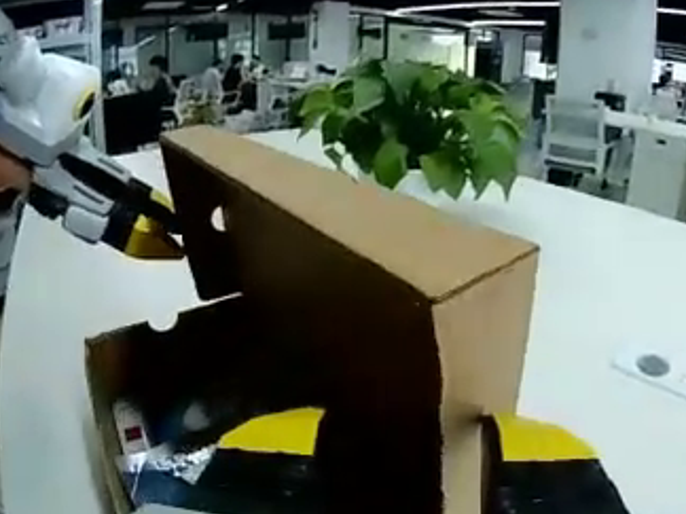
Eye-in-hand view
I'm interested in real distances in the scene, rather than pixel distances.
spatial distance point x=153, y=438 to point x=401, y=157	45.5 centimeters
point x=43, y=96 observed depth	24.0 centimeters
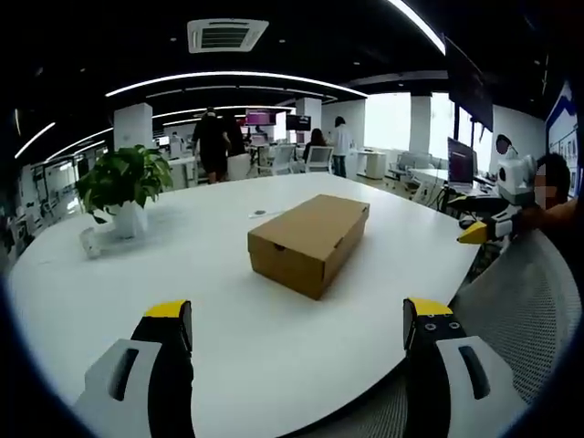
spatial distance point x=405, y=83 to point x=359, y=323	579.3 centimeters
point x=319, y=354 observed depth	21.5 centimeters
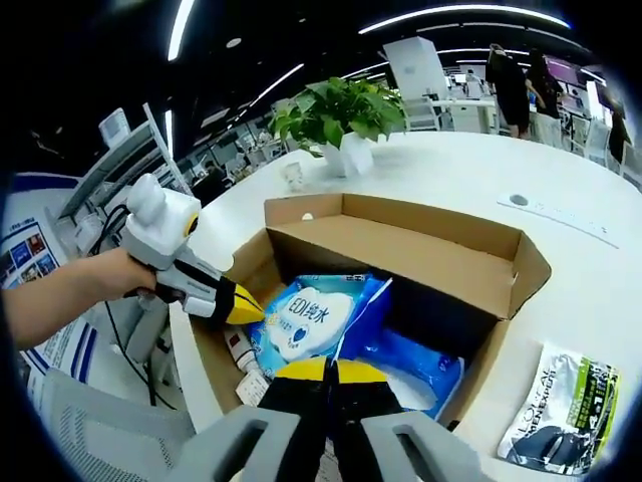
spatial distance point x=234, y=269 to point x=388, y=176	43.2 centimeters
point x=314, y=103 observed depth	41.0 centimeters
